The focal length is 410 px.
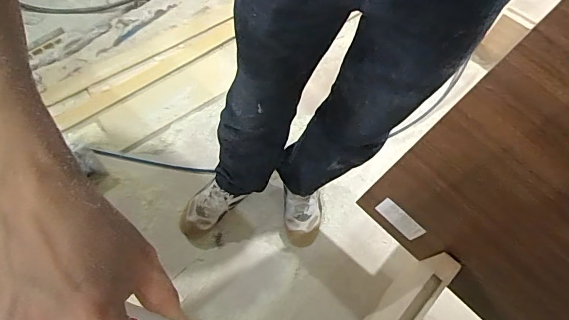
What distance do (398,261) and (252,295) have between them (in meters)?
0.400

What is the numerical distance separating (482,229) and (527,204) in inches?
4.73

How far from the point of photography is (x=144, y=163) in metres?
1.173

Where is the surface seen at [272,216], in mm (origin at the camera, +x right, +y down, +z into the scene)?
(-38, 162, 1148)

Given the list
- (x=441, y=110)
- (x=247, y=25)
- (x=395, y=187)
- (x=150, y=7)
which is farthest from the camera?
(x=150, y=7)

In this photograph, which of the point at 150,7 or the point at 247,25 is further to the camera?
the point at 150,7

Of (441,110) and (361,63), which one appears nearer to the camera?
(361,63)

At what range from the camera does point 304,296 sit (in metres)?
1.061

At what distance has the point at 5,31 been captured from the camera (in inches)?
9.85

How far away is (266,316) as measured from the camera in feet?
3.450

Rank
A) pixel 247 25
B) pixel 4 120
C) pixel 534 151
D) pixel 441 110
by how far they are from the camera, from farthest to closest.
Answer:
pixel 441 110 > pixel 247 25 > pixel 534 151 > pixel 4 120

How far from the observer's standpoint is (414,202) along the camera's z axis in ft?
2.738

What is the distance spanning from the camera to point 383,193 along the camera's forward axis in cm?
88.9

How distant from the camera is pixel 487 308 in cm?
86.8

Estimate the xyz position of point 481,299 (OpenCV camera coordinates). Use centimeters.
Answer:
(40.2, 28.9, 85.9)

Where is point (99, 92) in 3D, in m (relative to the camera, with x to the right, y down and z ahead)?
(-0.604, -0.219, 1.280)

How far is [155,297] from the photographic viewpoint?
0.234 m

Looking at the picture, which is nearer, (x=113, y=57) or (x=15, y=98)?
(x=15, y=98)

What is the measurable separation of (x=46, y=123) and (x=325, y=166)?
75.9cm

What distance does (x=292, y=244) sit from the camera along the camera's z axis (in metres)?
1.122

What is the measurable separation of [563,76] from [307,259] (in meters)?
0.762

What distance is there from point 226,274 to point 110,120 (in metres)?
0.588

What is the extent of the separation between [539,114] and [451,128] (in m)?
0.125
